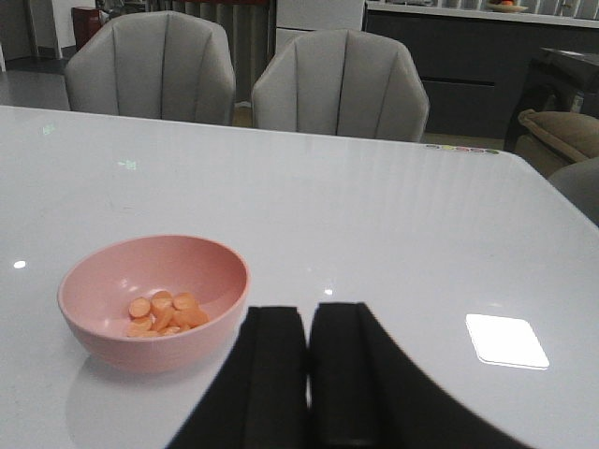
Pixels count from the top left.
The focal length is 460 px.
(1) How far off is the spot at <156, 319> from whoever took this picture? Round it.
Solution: Maybe 38 centimeters.
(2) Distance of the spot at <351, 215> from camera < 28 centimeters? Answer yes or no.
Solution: no
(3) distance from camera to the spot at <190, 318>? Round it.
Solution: The depth is 38 centimeters.
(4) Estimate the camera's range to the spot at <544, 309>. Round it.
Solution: It's roughly 45 centimeters from the lens.
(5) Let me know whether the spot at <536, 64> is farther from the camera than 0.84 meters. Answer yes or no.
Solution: yes
